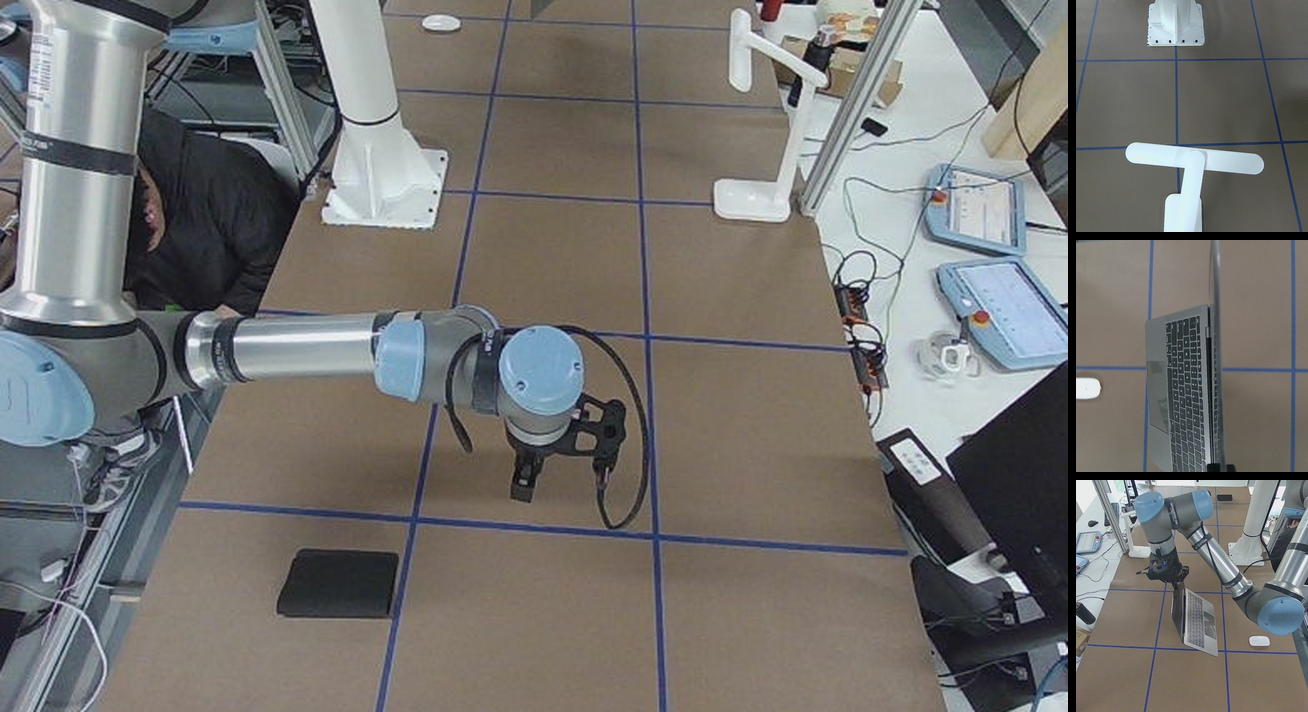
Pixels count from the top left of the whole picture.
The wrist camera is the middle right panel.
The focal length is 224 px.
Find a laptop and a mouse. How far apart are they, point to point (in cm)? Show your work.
Laptop: pixel (1181, 390), depth ≈ 30.5 cm
Mouse: pixel (1082, 388), depth ≈ 66.1 cm
Offset in the image plane ≈ 33.2 cm
Depth offset = 66.1 − 30.5 = 35.6 cm
Distance = √(offset in the image plane² + depth offset²) = √(33.2² + 35.6²) = 48.7 cm
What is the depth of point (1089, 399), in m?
0.66
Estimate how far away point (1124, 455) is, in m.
0.64
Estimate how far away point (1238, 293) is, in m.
0.62
